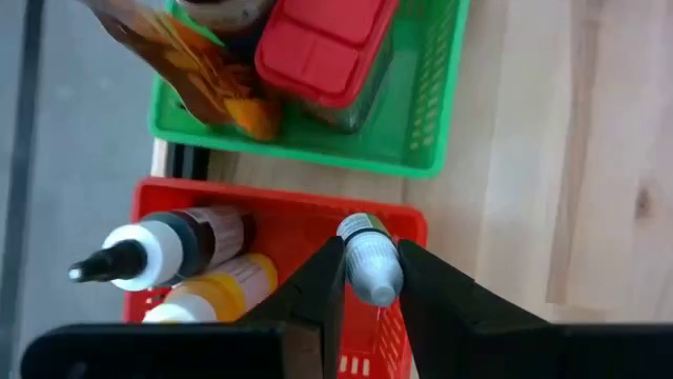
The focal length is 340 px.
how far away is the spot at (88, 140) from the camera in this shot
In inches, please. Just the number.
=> 45
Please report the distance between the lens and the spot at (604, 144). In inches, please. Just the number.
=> 8
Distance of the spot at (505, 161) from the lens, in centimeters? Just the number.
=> 21
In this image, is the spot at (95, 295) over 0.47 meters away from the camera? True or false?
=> True.
